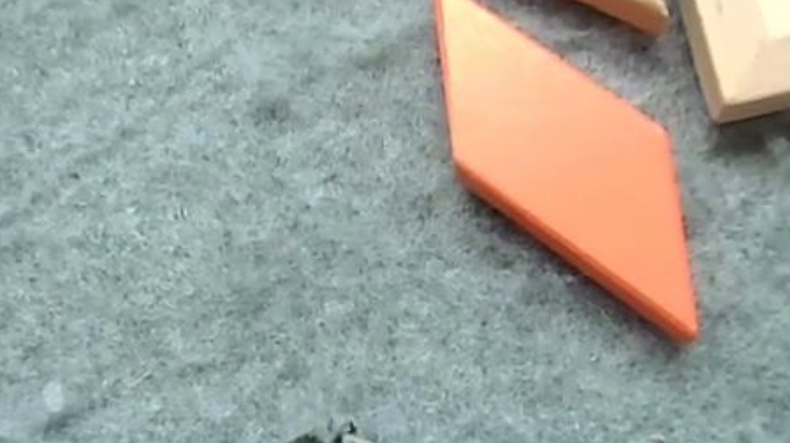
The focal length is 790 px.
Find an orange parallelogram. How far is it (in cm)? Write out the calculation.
Position in the image: (567, 155)
Edges: (516, 223), (613, 91)
Span in the image = √((613 - 516)² + (223 - 91)²) = 164 px
Physical span ≈ 2.7 cm
Depth = focal length × physical span / span in the image = 790 × 2.7 / 164 = 13.0 cm
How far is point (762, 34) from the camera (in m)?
0.13
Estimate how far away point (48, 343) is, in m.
0.15
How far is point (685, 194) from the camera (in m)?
0.14
